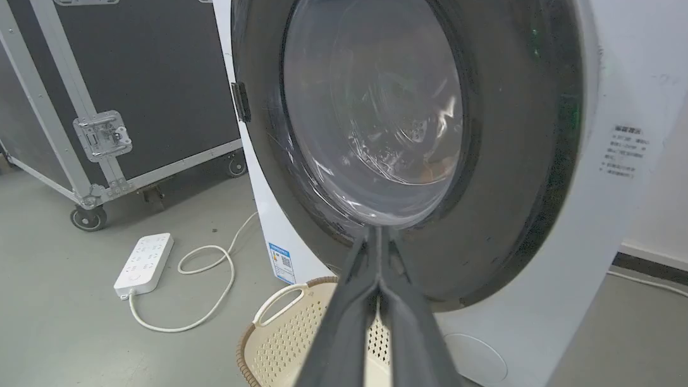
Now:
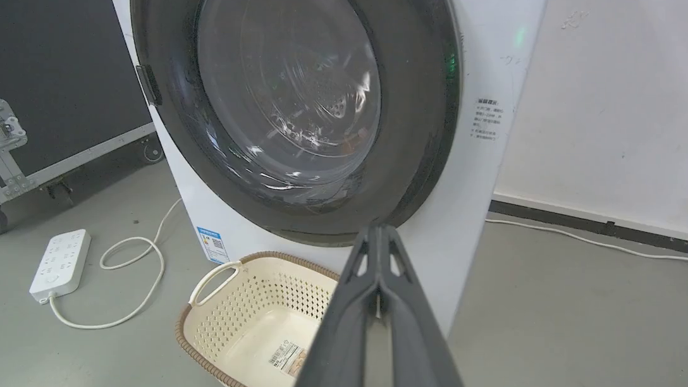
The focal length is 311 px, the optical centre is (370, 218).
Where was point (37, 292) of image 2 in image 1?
[120, 288]
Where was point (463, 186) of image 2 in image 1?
[581, 231]
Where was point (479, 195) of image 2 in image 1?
[604, 242]
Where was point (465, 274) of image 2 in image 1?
[566, 336]
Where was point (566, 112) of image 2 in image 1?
out of view
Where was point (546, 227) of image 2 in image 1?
[653, 282]
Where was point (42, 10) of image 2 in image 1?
[157, 34]
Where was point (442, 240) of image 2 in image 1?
[543, 292]
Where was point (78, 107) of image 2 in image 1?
[179, 122]
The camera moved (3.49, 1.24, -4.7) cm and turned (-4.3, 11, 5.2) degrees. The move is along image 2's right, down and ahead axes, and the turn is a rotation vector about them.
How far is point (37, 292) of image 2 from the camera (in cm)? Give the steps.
Match in image 1: (120, 288)
Lens distortion: too large to triangulate
Estimated depth ≈ 70.0 cm
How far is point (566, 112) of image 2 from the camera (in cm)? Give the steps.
Match in image 1: out of view, so can't triangulate
Estimated depth ≈ 78.3 cm
